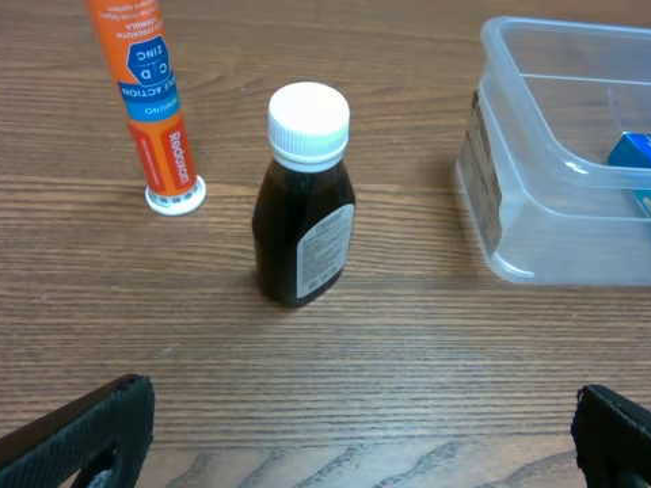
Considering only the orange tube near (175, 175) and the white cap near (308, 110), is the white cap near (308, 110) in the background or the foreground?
The foreground
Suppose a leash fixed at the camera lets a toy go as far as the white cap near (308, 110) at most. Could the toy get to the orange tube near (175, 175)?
No
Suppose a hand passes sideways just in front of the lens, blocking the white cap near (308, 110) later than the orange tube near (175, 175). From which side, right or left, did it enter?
Left
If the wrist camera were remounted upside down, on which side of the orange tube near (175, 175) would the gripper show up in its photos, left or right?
Left
